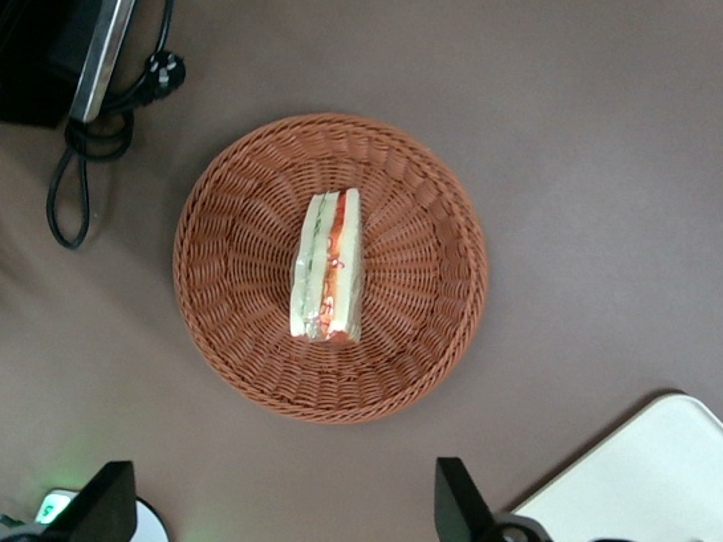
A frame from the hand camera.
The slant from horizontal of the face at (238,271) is 2 degrees.
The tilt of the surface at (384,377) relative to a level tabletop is 58 degrees.
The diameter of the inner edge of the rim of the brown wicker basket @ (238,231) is 27.2 centimeters.
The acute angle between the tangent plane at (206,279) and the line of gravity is 32 degrees.
